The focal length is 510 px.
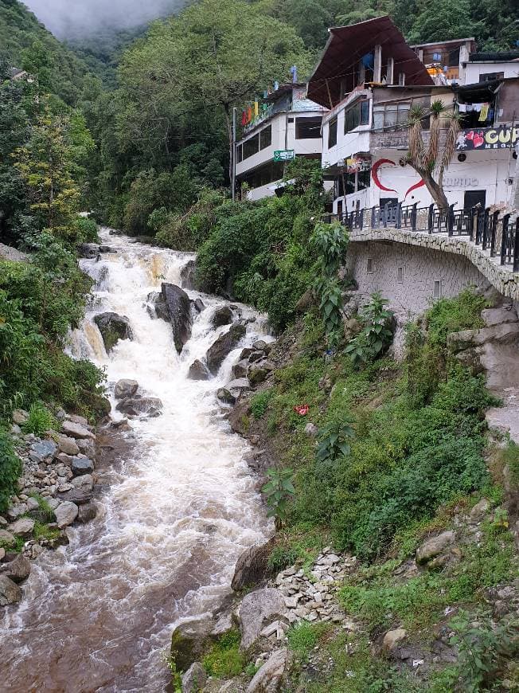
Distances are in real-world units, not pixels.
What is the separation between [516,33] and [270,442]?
38.8 meters

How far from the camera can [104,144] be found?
42.5 metres

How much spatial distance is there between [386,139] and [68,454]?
17.5 m

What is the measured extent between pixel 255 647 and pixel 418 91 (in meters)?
22.5

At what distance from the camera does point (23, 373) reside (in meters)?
14.4

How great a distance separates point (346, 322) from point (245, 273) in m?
9.07

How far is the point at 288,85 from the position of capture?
101 feet

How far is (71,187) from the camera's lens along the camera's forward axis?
2514 centimetres

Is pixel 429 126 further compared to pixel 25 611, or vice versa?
pixel 429 126

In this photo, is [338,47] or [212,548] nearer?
[212,548]

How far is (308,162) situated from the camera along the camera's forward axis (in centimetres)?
2728

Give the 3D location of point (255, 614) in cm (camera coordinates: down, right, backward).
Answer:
(422, -7, -811)

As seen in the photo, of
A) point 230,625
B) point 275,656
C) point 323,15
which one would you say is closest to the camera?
point 275,656

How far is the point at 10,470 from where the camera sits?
11.7 meters

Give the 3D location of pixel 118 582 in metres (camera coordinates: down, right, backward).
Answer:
(4.85, -2.90, -10.58)

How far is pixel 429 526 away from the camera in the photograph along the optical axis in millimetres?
8156

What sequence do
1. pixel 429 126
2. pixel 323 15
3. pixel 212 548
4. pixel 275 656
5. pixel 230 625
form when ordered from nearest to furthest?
pixel 275 656 → pixel 230 625 → pixel 212 548 → pixel 429 126 → pixel 323 15

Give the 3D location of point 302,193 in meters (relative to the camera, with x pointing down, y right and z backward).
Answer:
(-7.59, 2.16, -25.64)

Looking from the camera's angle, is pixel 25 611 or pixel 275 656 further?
pixel 25 611

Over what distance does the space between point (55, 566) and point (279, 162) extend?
2775 centimetres

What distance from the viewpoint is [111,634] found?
932 cm

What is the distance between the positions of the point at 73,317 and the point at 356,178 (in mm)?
13858

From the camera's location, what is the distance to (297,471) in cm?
1300
